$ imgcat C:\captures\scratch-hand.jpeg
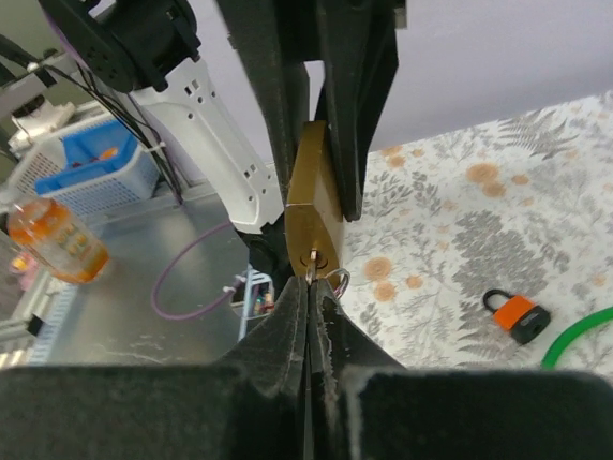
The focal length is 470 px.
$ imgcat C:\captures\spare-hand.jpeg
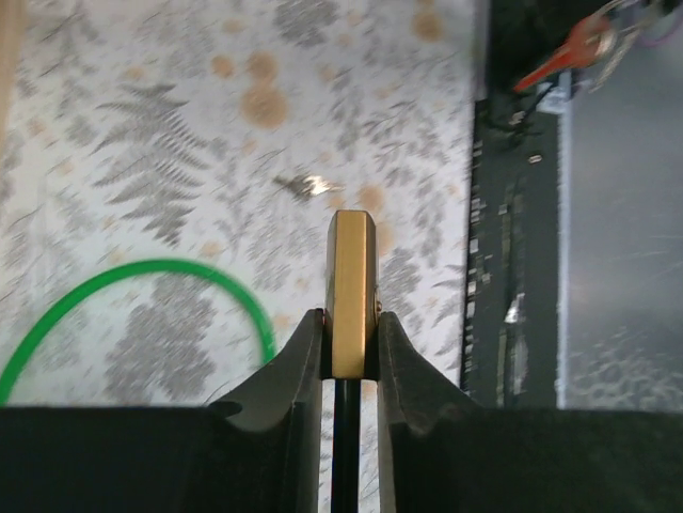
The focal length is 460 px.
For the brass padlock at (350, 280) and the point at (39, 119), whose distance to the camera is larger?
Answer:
The point at (39, 119).
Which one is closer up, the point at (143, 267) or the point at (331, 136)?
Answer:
The point at (143, 267).
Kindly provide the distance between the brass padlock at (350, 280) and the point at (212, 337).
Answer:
About 33.3 centimetres.
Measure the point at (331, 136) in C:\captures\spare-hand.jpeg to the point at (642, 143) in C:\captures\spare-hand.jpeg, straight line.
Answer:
About 43.6 centimetres.
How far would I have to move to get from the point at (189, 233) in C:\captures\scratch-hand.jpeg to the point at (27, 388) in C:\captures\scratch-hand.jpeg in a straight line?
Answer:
About 80.7 centimetres.
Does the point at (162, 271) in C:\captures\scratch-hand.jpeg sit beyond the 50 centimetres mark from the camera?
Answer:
Yes.
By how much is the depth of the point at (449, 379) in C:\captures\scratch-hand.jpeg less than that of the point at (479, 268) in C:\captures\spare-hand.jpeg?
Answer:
47.5 centimetres.
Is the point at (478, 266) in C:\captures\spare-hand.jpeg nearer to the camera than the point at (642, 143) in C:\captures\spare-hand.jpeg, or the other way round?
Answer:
The point at (478, 266) in C:\captures\spare-hand.jpeg.
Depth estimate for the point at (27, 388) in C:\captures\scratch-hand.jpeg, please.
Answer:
About 3.3 centimetres.
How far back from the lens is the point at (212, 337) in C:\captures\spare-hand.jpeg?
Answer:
About 42.3 centimetres.
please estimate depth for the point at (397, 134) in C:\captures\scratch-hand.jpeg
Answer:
About 84.3 centimetres.
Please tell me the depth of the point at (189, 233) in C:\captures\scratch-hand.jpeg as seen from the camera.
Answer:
About 81.8 centimetres.
